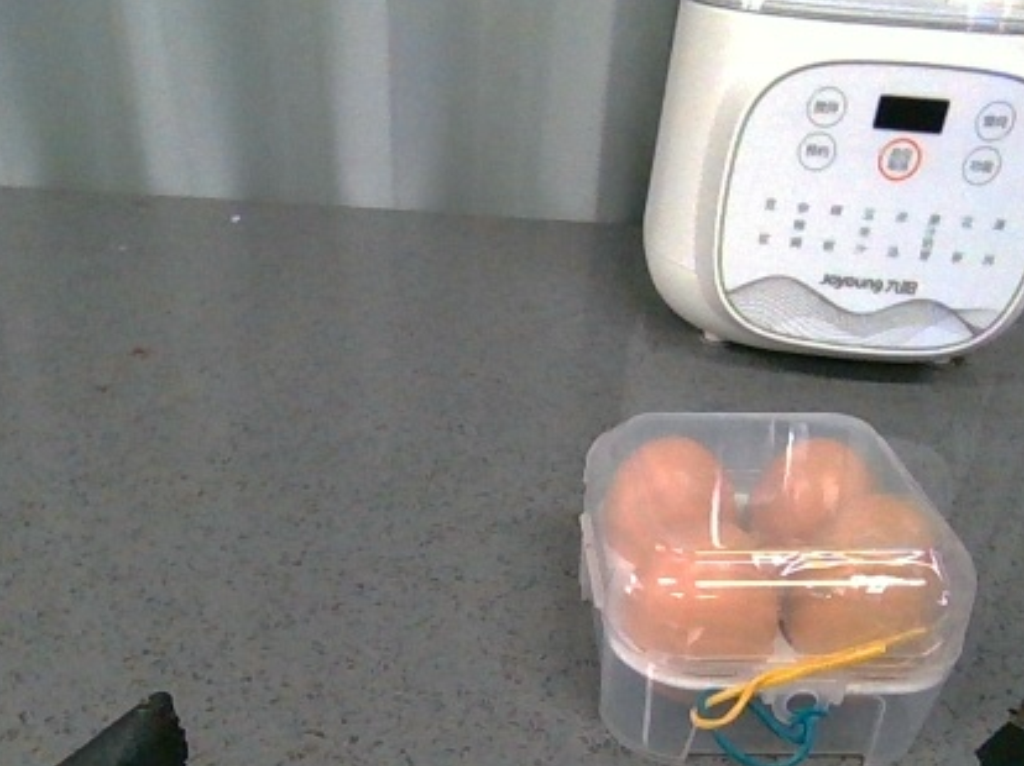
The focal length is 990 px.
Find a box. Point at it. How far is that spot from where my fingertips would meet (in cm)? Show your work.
Where the fingertips would meet: at (582, 734), depth: about 10.2 cm
Box: at (770, 559), depth: about 26.2 cm
Ahead = object depth - fingertip depth = 26.2 - 10.2 = 16.0 cm
Right of the fingertips: about 6.4 cm
Down from the fingertips: about -1.3 cm
Distance = sqrt(ahead^2 + right^2 + down^2) = sqrt(16.0^2 + 6.4^2 + (-1.3)^2) = 17.3 cm
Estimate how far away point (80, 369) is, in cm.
49.0
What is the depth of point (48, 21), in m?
0.685
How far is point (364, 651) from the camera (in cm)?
31.6
